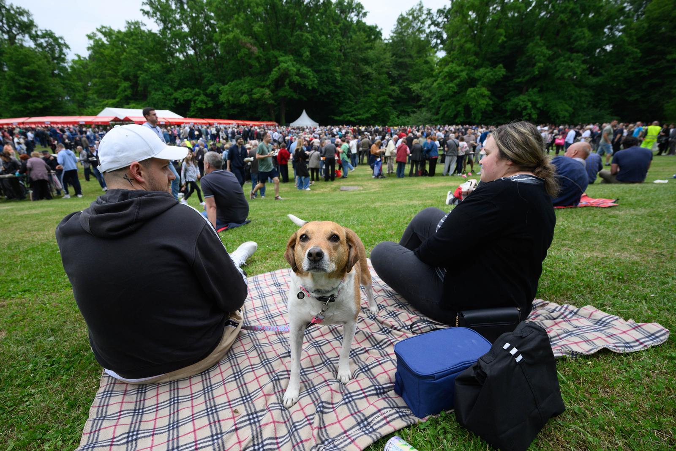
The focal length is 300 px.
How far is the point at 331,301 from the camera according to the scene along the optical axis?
7.38 feet

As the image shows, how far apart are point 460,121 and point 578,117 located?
14.4m

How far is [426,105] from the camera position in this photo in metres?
50.4

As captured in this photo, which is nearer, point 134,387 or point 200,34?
point 134,387

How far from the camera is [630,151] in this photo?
9844 millimetres

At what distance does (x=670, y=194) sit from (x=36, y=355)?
12.6 m

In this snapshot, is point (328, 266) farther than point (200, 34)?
No

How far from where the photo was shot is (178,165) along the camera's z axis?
12.5m

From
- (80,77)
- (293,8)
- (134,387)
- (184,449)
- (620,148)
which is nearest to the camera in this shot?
(184,449)

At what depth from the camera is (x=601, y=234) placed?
5215mm

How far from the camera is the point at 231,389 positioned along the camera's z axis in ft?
7.80

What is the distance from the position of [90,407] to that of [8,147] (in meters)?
17.7

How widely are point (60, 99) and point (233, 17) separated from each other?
31.9 metres

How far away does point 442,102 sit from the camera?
145 ft

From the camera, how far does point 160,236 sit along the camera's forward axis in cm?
191

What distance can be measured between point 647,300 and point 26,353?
6.41m

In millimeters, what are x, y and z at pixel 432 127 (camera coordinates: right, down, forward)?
(10845, -11159, 33781)

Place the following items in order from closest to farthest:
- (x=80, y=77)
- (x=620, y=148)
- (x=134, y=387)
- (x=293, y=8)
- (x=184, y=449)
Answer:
(x=184, y=449) → (x=134, y=387) → (x=620, y=148) → (x=293, y=8) → (x=80, y=77)

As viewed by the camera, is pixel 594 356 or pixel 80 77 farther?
pixel 80 77

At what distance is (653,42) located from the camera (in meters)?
38.0

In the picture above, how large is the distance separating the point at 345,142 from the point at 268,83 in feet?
109

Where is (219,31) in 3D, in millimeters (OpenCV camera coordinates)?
(-19466, -31784, 48531)

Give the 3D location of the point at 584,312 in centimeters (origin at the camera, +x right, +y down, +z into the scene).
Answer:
(258, 91, 310)
